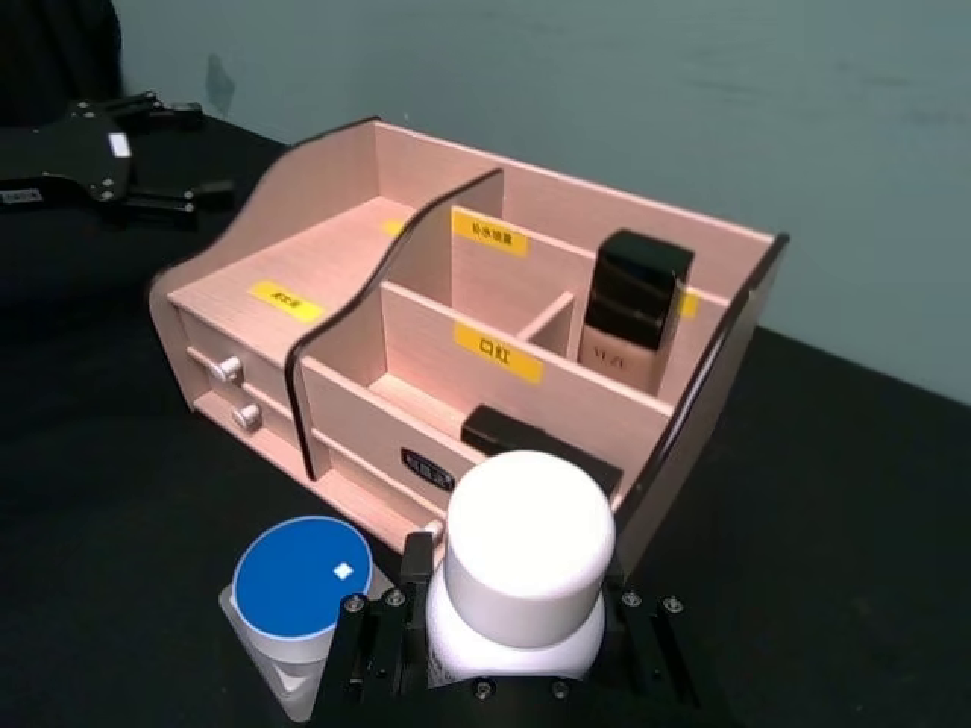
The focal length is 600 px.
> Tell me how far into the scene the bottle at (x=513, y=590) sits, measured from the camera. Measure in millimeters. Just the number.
108
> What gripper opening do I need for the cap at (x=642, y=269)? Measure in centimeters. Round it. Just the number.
4
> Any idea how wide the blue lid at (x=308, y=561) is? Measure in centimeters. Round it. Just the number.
5
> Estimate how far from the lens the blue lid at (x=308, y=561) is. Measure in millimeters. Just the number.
239
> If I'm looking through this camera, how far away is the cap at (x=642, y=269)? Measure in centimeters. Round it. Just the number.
25
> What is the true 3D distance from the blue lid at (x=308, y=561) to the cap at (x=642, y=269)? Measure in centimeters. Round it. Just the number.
18
